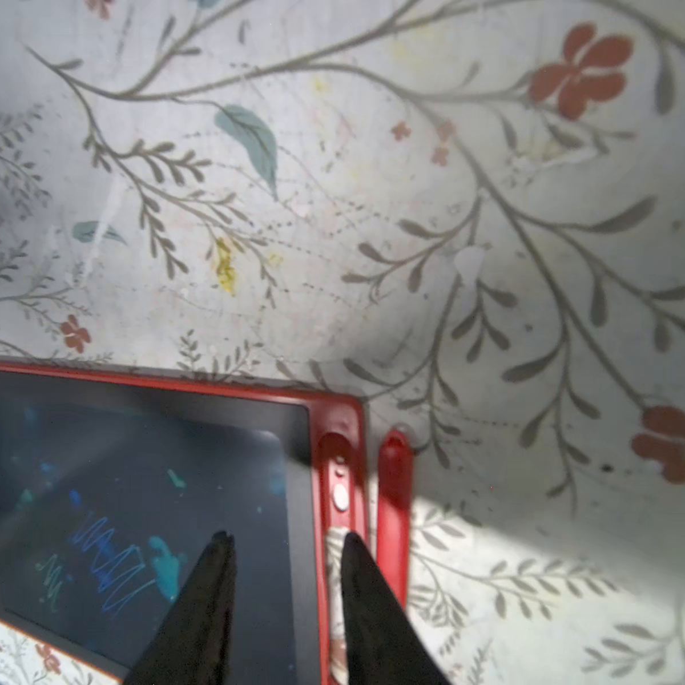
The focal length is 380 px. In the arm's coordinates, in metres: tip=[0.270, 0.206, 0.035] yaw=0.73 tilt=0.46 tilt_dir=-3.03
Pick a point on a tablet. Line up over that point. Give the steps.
Tablet: at (99, 469)
Spot straight below the gripper: (320, 501)
Gap right in the image ≈ -0.091 m
Gap up in the image ≈ -0.010 m (as if seen from straight overhead; perspective puts the point's pixel above the landing spot)
Image right, in the arm's axes = (cos(yaw), sin(yaw)) = (cos(0.73), sin(0.73)) = (0.745, 0.667)
Image up, in the arm's axes = (-sin(yaw), cos(yaw)) = (-0.667, 0.745)
Move = gap right × image right + gap up × image up = -0.091 × (0.745, 0.667) + (-0.010) × (-0.667, 0.745) = (-0.061, -0.068) m
New position = tip + move = (0.270, 0.206) + (-0.061, -0.068) = (0.209, 0.138) m
Length of the move = √((-0.061)² + (-0.068)²) = 0.091 m
Lined up before moving (within 0.02 m)? 0.091 ≥ 0.02, so no
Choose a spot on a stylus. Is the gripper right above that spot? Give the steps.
Stylus: at (395, 452)
Spot straight below the gripper: (320, 501)
Gap right in the image ≈ 0.022 m
Gap up in the image ≈ 0.018 m
Image right, in the arm's axes = (cos(yaw), sin(yaw)) = (cos(0.73), sin(0.73)) = (0.745, 0.667)
Image up, in the arm's axes = (-sin(yaw), cos(yaw)) = (-0.667, 0.745)
Move = gap right × image right + gap up × image up = 0.022 × (0.745, 0.667) + 0.018 × (-0.667, 0.745) = (0.004, 0.028) m
New position = tip + move = (0.270, 0.206) + (0.004, 0.028) = (0.274, 0.234) m
Length of the move = √(0.004² + 0.028²) = 0.028 m
Lined up (within 0.02 m)? 0.028 ≥ 0.02, so no
